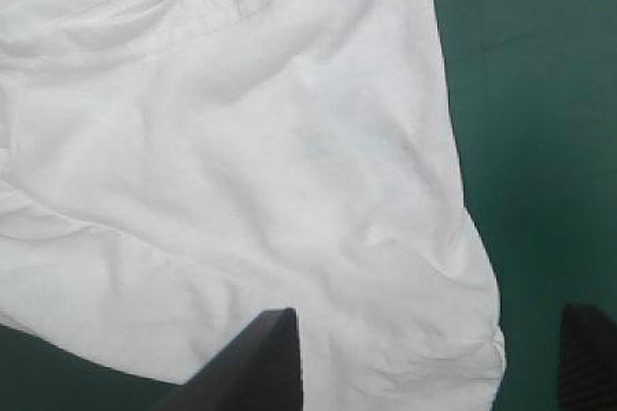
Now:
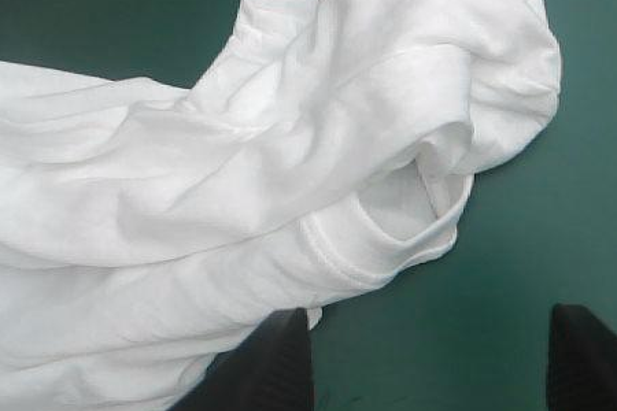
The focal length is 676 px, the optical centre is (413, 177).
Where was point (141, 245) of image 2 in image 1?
out of view
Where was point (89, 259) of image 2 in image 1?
out of view
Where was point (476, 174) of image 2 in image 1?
out of view
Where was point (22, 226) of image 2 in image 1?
out of view
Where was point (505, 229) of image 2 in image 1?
out of view
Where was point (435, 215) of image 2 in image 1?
out of view
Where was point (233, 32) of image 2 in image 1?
out of view
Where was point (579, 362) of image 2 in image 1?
on the gripper
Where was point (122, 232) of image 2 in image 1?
out of view
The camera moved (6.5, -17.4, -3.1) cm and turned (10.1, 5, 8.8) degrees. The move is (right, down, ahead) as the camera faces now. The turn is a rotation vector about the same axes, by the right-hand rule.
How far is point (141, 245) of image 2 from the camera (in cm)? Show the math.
In image 1: out of view, so can't triangulate
Depth by eye ≈ 31.1 cm
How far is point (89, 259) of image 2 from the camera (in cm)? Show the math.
In image 1: out of view, so can't triangulate
Depth by eye ≈ 31.7 cm
